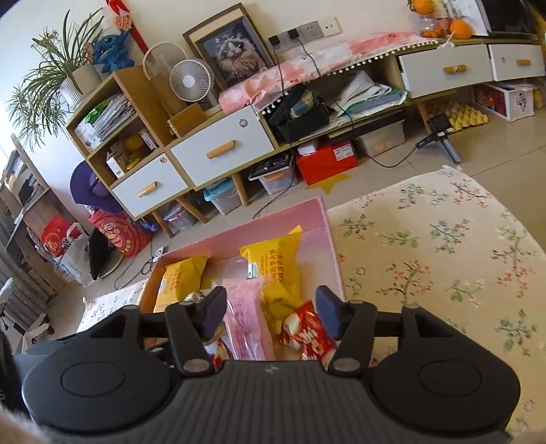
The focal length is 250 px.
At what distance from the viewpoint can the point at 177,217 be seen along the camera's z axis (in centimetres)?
117.6

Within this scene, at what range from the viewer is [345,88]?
82.2 cm

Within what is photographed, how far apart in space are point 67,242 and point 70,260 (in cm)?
12.1

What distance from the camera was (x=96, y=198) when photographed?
3.526ft

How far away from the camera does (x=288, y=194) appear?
3.411ft

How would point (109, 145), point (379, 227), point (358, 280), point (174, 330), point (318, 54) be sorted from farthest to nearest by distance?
point (109, 145), point (318, 54), point (379, 227), point (358, 280), point (174, 330)

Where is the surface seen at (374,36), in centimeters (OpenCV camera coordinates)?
(38.9, -73.4, 68.0)

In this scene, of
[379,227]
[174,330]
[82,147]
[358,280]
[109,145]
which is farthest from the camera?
[109,145]

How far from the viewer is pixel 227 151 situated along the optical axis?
92.2 cm

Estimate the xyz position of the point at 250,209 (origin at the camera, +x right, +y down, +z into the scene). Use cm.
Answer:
(-8.7, -9.7, 108.6)

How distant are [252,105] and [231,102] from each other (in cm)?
8.0

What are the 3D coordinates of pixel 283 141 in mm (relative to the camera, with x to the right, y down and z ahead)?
(48, -340, 913)

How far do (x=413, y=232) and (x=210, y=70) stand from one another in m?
0.93

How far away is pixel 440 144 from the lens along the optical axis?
0.75 m

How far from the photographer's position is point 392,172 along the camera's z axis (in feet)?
2.73

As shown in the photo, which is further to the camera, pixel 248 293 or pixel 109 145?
pixel 109 145

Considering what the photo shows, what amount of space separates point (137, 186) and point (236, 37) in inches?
31.07

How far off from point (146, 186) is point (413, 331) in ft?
3.76

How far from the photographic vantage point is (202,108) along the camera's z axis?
0.95 m

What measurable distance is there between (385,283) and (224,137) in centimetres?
82.6

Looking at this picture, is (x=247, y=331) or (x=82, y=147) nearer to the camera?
(x=247, y=331)

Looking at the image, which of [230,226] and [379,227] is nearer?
[379,227]

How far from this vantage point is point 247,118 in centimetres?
84.0
